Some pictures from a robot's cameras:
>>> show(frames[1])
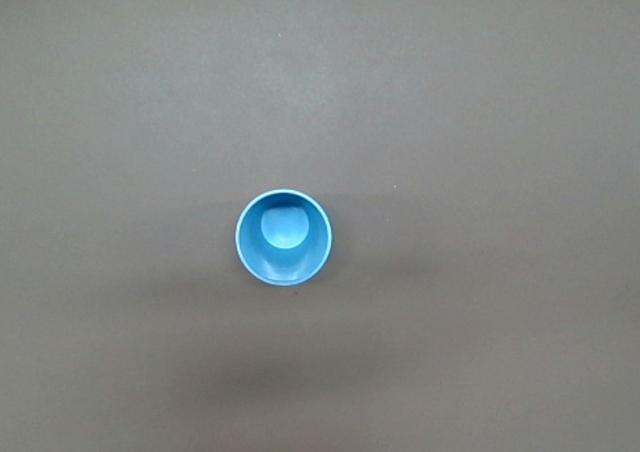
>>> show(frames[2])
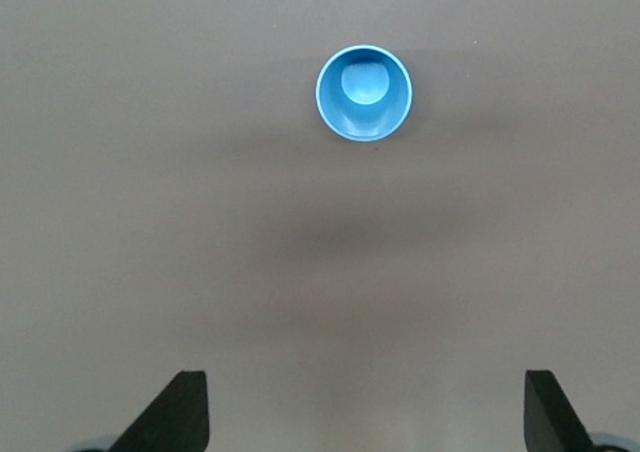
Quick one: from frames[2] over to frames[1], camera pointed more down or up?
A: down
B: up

B

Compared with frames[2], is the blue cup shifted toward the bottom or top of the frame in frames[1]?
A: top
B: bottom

B

